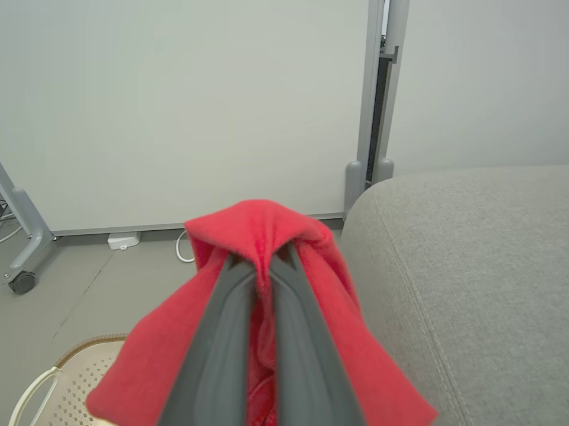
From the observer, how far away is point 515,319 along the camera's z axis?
9.46 inches

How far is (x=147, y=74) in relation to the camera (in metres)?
0.611

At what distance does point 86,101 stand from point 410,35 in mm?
729

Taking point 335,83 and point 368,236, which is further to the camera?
point 335,83

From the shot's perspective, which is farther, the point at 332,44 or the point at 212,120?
the point at 212,120

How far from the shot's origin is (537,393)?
0.649ft

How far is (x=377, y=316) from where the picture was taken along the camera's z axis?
32.8cm

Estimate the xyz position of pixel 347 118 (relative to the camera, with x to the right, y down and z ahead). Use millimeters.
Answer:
(146, -224, 690)

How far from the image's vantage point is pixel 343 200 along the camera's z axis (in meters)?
0.829

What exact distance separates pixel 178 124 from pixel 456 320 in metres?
0.660

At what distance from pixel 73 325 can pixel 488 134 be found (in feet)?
3.652

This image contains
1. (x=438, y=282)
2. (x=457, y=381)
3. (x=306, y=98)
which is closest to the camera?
(x=457, y=381)

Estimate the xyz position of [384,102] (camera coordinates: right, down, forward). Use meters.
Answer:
(0.228, -0.255, 0.673)

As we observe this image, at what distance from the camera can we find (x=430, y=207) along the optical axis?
1.257 ft

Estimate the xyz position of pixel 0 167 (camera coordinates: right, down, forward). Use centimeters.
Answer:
(-78.5, -12.6, 72.1)

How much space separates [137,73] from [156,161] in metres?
0.215

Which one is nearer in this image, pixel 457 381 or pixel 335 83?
pixel 457 381

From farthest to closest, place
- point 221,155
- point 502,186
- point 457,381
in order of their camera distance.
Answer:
point 221,155, point 502,186, point 457,381

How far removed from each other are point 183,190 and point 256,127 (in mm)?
272

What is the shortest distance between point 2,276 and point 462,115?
135.8cm

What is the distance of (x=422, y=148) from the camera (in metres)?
0.742

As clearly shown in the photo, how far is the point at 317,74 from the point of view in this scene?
630 millimetres

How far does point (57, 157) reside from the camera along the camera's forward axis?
710 mm
